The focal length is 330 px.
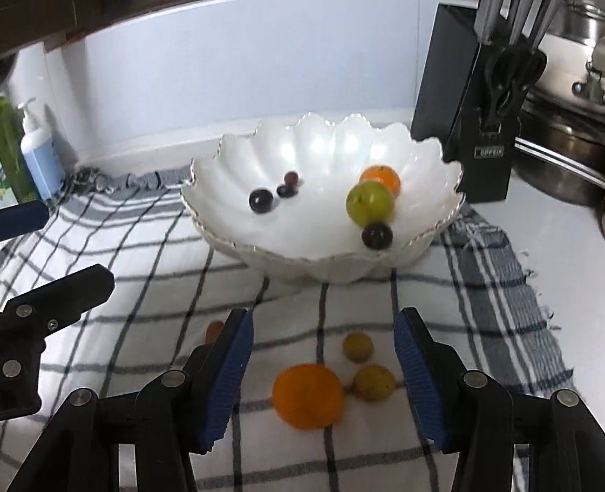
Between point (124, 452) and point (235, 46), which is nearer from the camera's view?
point (124, 452)

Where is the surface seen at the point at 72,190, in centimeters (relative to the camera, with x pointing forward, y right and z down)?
(45.4, -38.7, -8.4)

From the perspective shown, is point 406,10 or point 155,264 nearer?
point 155,264

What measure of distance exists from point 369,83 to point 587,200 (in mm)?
372

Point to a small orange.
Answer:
(381, 180)

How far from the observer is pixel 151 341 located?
259mm

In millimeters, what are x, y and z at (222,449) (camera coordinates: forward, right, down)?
(188, -55, 136)

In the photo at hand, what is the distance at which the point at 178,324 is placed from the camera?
272 mm

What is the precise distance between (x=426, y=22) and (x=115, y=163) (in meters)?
0.541

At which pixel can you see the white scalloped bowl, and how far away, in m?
(319, 176), 0.425 m

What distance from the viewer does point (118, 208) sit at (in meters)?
0.428

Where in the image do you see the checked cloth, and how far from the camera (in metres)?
[156,231], 0.379 metres

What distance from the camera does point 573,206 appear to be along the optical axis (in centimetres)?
35.2

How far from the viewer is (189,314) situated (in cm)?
28.0

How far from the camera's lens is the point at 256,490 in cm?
16.6

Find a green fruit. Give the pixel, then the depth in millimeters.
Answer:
(369, 203), 312 millimeters

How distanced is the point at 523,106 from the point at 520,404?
0.444 meters

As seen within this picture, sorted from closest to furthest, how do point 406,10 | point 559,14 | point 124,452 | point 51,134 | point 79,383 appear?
point 124,452, point 79,383, point 559,14, point 406,10, point 51,134

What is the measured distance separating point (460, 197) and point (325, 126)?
231 mm

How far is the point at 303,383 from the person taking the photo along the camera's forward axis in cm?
19.2

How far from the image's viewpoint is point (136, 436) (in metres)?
0.058
